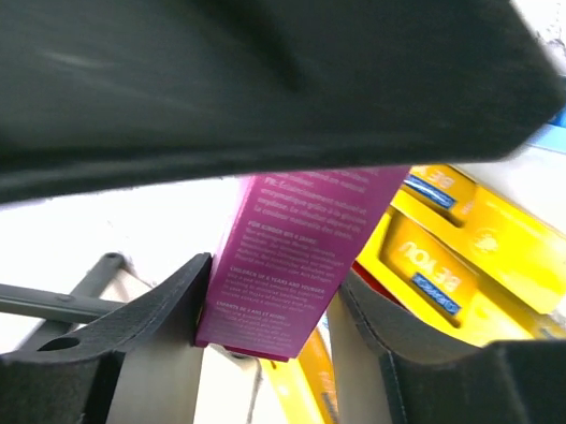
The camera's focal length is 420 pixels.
[request] Where along the depth axis is the surface at (9, 76), counting from the camera?
[reply] 4.5 centimeters
[request] How far into the scene is the surface at (62, 330), counting from the camera?
[reply] 32.8 centimeters
[request] Work out which of the surface at (255, 205) and the surface at (44, 254) is closer to the camera.
[reply] The surface at (255, 205)
[request] Need the farther of the surface at (556, 59) and the surface at (9, 218) from the camera.
[reply] The surface at (9, 218)
